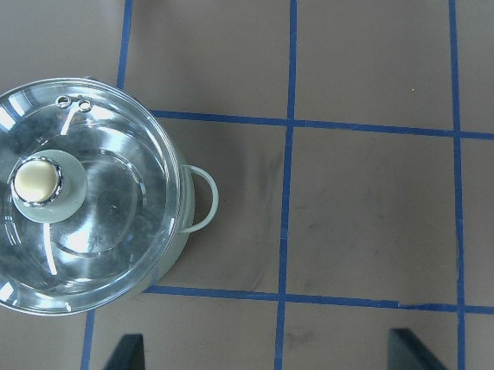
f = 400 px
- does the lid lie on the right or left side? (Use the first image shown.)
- left
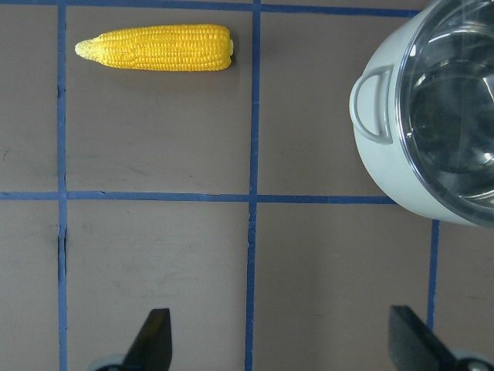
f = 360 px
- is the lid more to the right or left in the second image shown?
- right
